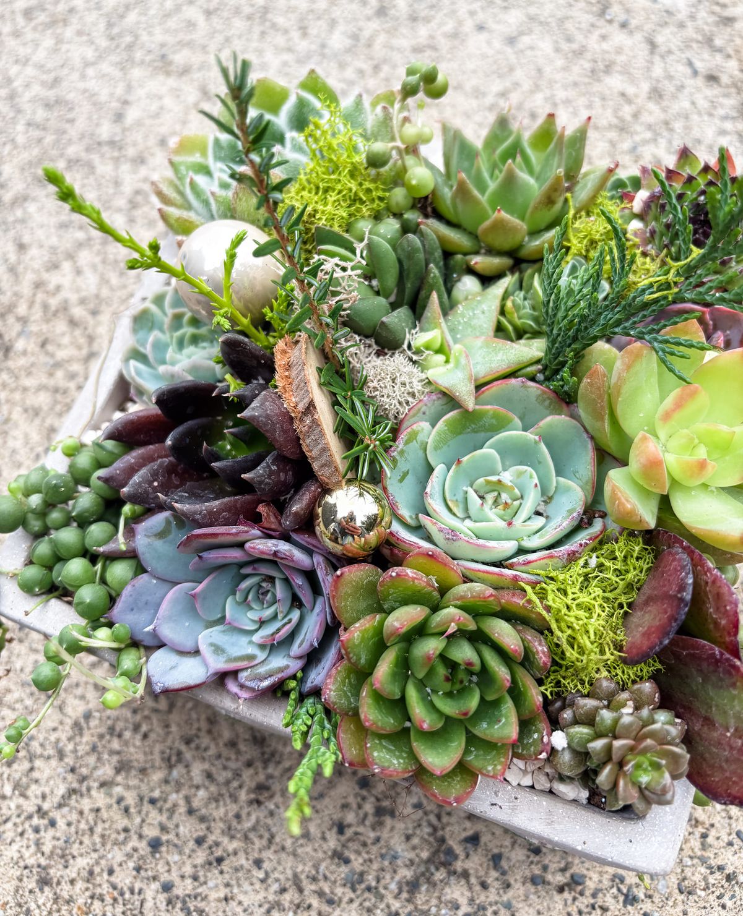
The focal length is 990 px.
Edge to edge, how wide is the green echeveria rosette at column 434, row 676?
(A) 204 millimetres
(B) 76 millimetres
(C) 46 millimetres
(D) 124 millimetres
(B) 76 millimetres
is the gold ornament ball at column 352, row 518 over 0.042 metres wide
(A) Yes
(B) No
(B) No
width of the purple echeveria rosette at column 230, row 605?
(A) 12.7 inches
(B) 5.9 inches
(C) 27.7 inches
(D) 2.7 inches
(D) 2.7 inches
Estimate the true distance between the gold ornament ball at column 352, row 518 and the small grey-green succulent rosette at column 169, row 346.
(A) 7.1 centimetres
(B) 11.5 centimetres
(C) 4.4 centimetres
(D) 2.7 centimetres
(B) 11.5 centimetres
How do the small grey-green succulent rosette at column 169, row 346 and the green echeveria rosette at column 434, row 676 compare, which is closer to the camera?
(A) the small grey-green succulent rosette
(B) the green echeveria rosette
(B) the green echeveria rosette
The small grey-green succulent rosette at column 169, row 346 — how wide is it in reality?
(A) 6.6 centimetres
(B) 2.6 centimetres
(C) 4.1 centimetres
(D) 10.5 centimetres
(C) 4.1 centimetres
